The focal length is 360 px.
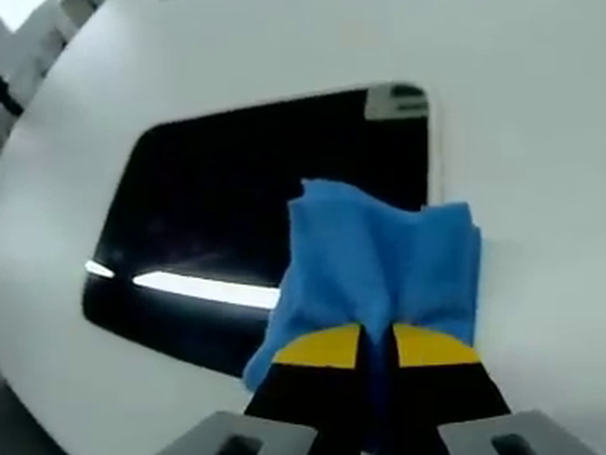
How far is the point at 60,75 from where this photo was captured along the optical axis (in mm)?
566

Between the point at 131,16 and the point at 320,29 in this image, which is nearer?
the point at 320,29

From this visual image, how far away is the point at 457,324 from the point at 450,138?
9.4 cm

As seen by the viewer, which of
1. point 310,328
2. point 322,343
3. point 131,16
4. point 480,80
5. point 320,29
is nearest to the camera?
point 322,343

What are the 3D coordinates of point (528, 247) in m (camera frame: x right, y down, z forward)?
(0.090, 0.012, 0.125)

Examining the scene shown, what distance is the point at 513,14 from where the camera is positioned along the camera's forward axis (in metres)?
0.172

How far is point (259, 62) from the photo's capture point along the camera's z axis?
0.833 feet

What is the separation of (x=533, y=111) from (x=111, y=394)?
291 mm

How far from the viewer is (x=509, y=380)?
0.110 metres

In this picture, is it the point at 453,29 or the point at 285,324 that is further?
the point at 453,29

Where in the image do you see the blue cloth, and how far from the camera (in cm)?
(373,268), 11.9 cm

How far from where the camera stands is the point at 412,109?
0.550 ft

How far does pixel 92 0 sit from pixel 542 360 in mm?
5242

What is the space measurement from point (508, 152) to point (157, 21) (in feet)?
1.588

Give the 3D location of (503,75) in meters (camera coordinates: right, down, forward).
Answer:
(0.108, -0.080, 0.159)

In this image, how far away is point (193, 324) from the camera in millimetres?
173

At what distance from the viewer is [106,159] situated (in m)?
0.296

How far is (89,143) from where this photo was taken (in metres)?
0.331
